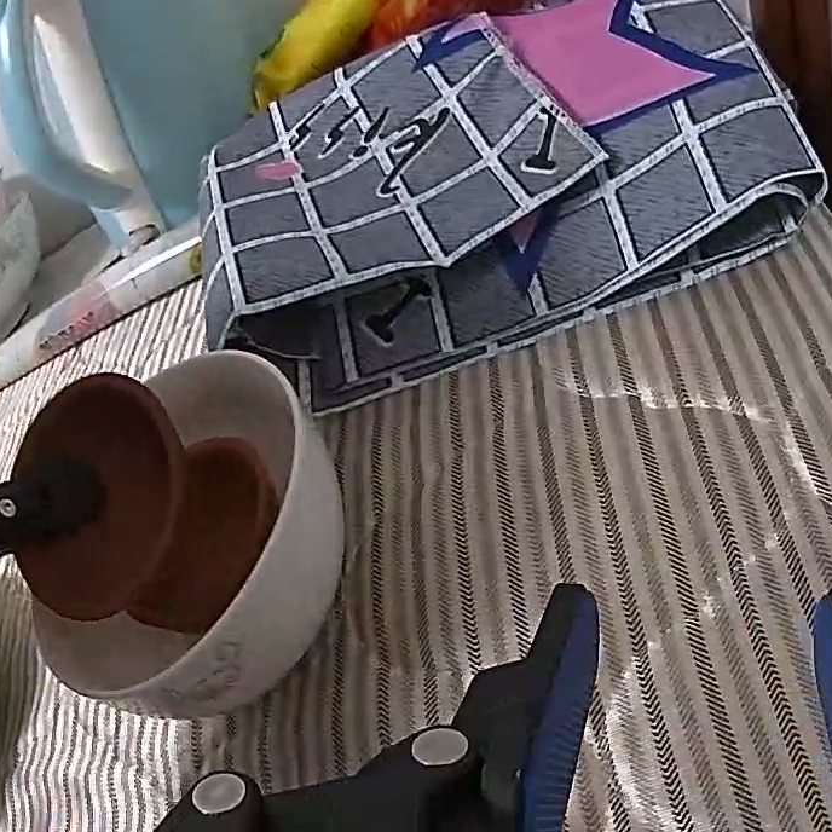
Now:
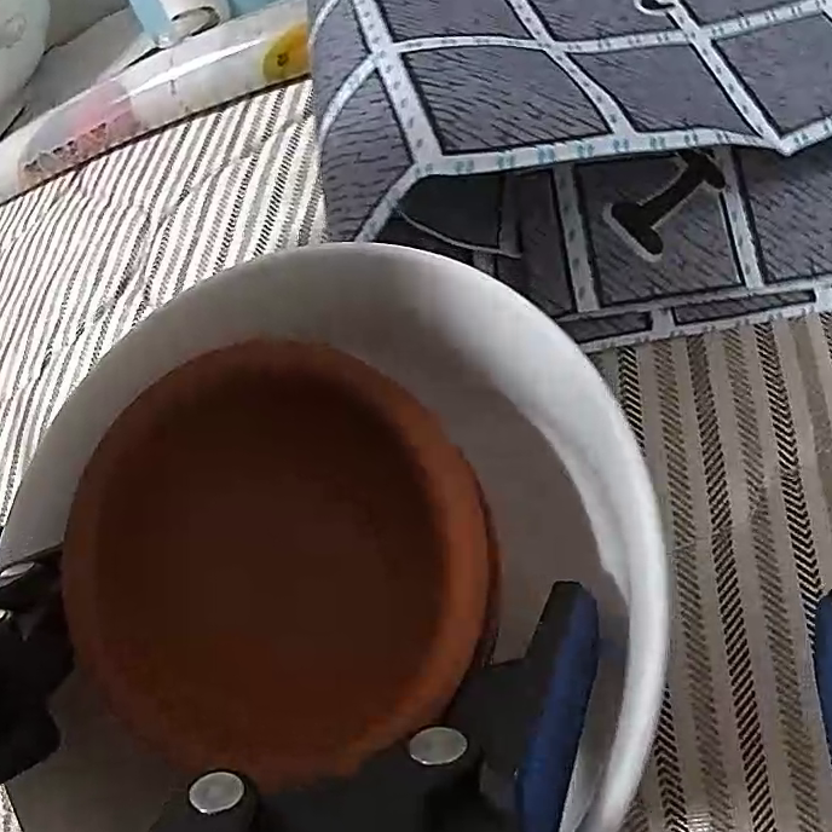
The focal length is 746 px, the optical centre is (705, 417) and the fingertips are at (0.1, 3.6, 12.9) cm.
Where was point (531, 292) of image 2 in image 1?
[324, 377]
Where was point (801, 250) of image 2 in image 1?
[477, 323]
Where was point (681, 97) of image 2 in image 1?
[386, 246]
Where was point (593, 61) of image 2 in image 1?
[342, 236]
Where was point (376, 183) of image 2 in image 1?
[221, 326]
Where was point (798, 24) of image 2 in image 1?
[471, 180]
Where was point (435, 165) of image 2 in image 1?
[242, 309]
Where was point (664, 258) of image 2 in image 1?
[394, 343]
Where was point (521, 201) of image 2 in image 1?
[319, 327]
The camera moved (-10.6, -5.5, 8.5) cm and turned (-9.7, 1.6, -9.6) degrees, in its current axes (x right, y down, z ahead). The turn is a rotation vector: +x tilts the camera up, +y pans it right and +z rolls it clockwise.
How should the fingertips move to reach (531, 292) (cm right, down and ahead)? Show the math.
In image 1: (324, 377)
Lens distortion: too large to triangulate
Depth: about 16.3 cm
Right of the camera = (x - centre x) * depth / focal length = (531 - 705) * 16.3 / 746 = -3.8 cm
Down from the camera = (y - centre y) * depth / focal length = (292 - 417) * 16.3 / 746 = -2.7 cm
From the fingertips = (right, down, depth) - fingertips = (-3.8, -2.7, 16.3) - (0.1, 3.6, 12.9) = (-3.9, -6.3, 3.4) cm
If I closed now, would that point be between the fingertips? no
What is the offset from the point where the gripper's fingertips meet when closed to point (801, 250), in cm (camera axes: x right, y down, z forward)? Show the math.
In image 1: (477, 323)
Lens distortion: small
Corrected for the turn = (477, 323) rotated by (9.7, -1.6, 9.6) degrees = (475, 149)
Disparity in x = 475 - 801 = -326 px
Pixels from centre = 475 - 705 = -230 px
Depth = (focal length * move right - pixels from centre * move ahead) / disparity = (746 * (-10.6) - (-230) * 8.5) / (-326) = (-7907.6 - (-1955)) / (-326) = -5952.6 / (-326) = 18.3 cm
Right of the camera = (x - centre x) * depth / focal length = (801 - 705) * 18.3 / 746 = 2.4 cm
Down from the camera = (y - centre y) * depth / focal length = (250 - 417) * 18.3 / 746 = -4.1 cm
From the fingertips = (right, down, depth) - fingertips = (2.4, -4.1, 18.3) - (0.1, 3.6, 12.9) = (2.3, -7.7, 5.4) cm
If I closed now, would that point be between the fingertips? no
